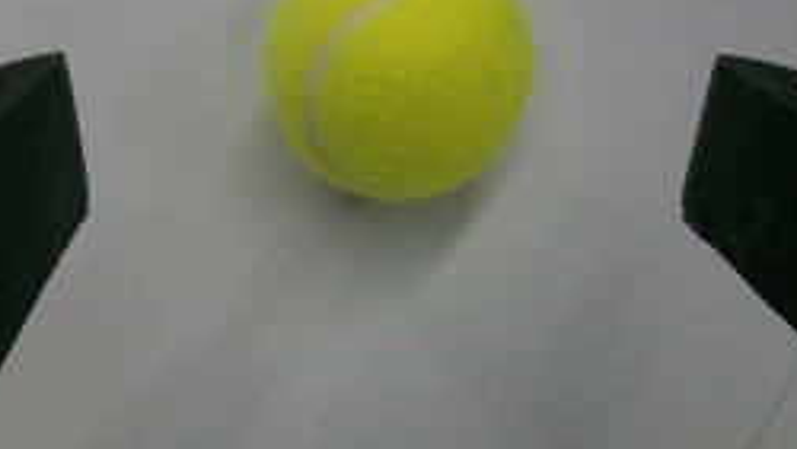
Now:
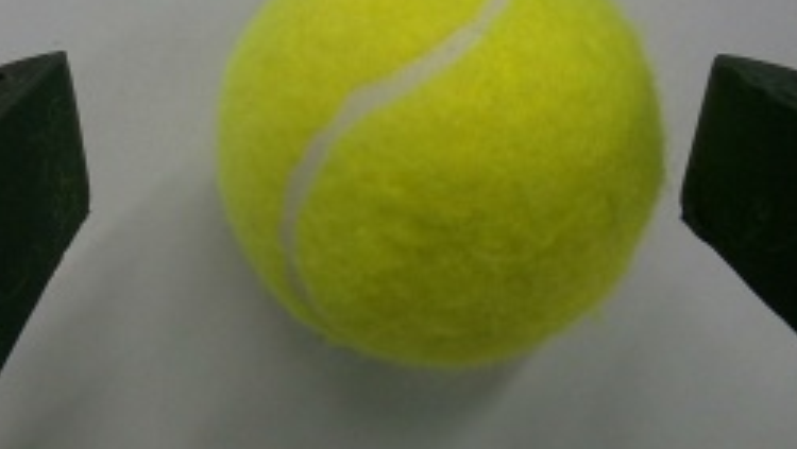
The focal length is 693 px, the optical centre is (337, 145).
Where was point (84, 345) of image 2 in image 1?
[180, 212]
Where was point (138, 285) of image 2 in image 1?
[212, 175]
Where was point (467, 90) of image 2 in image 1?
[402, 11]
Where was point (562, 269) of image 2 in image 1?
[464, 111]
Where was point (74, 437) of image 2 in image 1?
[178, 266]
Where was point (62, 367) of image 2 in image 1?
[167, 225]
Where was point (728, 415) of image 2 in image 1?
[614, 252]
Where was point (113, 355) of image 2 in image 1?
[199, 217]
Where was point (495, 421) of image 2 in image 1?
[452, 255]
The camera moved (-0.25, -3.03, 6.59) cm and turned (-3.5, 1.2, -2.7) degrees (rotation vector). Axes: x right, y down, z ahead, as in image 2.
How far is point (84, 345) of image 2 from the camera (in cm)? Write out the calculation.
In image 1: (180, 212)
Lens distortion: small
Without the rotation = (180, 212) rotated by (3.5, -1.2, 2.7) degrees = (163, 162)
Shift in y = 162 − 345 = -183 px
Pixels from centre = 162 − 145 = 17 px
Depth = (focal length × move down − pixels from centre × move ahead) / shift = (693 × (-3.03) − 17 × 6.59) / (-183) = (-2099.79 − 112.03) / (-183) = -2211.82 / (-183) = 12.1 cm
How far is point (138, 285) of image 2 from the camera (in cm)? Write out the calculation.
In image 1: (212, 175)
Lens distortion: small
Without the rotation = (212, 175) rotated by (3.5, -1.2, 2.7) degrees = (197, 126)
Shift in y = 126 − 285 = -159 px
Pixels from centre = 126 − 145 = -19 px
Depth = (focal length × move down − pixels from centre × move ahead) / shift = (693 × (-3.03) − (-19) × 6.59) / (-159) = (-2099.79 − (-125.21)) / (-159) = -1974.58 / (-159) = 12.4 cm
